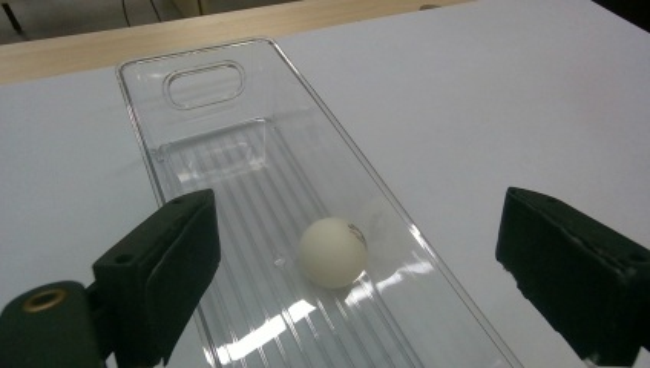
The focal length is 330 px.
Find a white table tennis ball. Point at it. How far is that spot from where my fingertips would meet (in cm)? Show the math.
Where the fingertips would meet: pixel (353, 206), depth ≈ 11.4 cm
White table tennis ball: pixel (333, 250), depth ≈ 18.2 cm
Forward = object depth - fingertip depth = 18.2 - 11.4 = 6.8 cm
Right of the fingertips ≈ -0.5 cm
Down from the fingertips ≈ 2.9 cm
Distance = sqrt(forward^2 + right^2 + down^2) = sqrt(6.8^2 + (-0.5)^2 + 2.9^2) = 7.4 cm
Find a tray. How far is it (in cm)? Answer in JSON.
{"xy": [242, 135], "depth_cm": 26.8}
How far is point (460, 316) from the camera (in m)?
0.206
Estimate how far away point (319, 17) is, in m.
0.420
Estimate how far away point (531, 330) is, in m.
0.207
